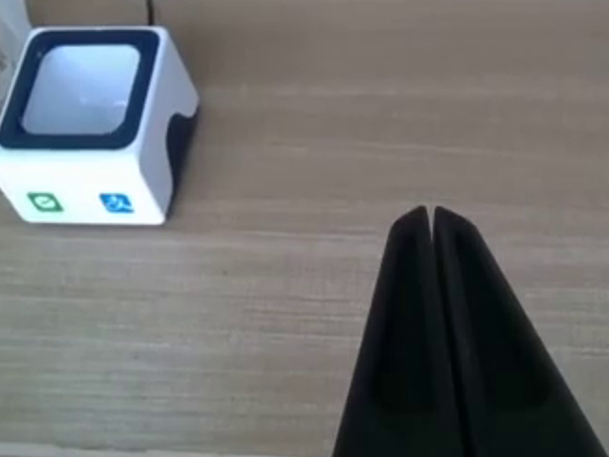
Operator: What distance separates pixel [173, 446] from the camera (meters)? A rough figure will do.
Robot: 0.33 meters
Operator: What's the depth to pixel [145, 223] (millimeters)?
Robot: 411 millimeters
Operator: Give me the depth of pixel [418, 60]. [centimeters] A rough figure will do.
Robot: 49 centimeters
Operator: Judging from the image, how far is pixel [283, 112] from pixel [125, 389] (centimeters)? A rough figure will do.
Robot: 23 centimeters
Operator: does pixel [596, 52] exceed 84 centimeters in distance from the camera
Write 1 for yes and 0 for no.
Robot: 0
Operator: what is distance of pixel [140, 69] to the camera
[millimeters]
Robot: 406 millimeters
